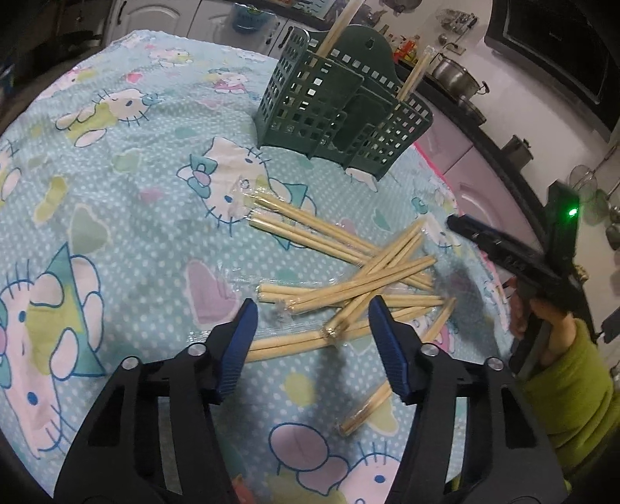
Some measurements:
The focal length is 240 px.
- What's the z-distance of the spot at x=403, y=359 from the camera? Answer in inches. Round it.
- Estimated at 3 in.
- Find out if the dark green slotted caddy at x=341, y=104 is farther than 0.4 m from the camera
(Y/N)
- N
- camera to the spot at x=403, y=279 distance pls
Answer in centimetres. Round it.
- 20 cm, roughly.
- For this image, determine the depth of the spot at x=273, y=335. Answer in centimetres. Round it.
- Its depth is about 12 cm.
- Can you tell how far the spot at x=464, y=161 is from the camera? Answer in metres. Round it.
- Roughly 0.54 m.
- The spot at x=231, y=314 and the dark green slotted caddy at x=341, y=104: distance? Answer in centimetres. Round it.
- About 20 cm.
